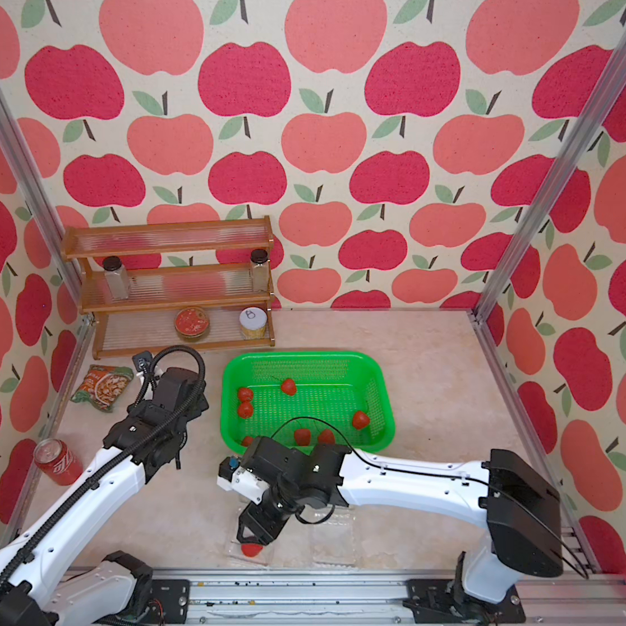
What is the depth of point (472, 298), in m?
1.24
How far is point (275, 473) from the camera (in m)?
0.61
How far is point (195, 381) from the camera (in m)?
0.61
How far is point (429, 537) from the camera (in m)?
0.83
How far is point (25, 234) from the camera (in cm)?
94.8
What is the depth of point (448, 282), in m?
1.20
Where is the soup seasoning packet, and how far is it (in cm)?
(103, 386), 104.2 cm
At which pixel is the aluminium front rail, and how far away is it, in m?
(277, 621), 0.741 m
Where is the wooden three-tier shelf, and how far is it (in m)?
(175, 285), 1.184 m
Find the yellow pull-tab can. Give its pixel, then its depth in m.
(253, 321), 1.125 m
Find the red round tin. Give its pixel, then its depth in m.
(190, 324), 1.140 m
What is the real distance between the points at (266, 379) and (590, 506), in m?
0.74
